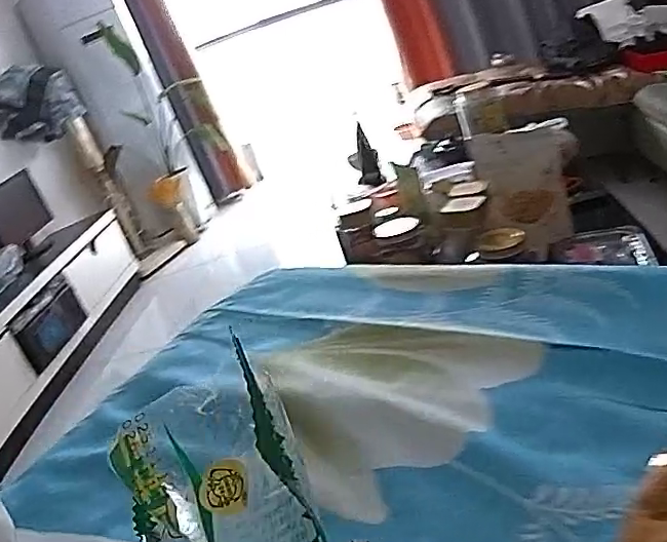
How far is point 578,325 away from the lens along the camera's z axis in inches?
12.45

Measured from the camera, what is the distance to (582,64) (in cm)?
239.7

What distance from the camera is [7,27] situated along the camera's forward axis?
3.059 metres

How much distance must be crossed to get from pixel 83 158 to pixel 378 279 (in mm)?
3096

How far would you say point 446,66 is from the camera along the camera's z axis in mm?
3518

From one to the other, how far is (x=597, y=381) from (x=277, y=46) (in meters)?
3.880

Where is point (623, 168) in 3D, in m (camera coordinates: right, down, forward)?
(1.134, -0.448, 2.293)

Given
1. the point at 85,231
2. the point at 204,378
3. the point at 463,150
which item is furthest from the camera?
the point at 85,231

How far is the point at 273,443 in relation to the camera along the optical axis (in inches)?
5.07

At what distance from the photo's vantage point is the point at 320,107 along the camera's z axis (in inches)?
156.60

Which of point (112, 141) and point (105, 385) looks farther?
point (112, 141)

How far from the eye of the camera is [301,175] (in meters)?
3.918

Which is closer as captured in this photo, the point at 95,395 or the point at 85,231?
the point at 95,395

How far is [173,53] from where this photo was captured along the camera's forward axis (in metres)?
3.568

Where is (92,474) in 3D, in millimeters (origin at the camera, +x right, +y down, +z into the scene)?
(-137, 112, 325)

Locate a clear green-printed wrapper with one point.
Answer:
[216, 511]

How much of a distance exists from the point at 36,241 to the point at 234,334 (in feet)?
8.949

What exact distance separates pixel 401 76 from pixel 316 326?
3.457m
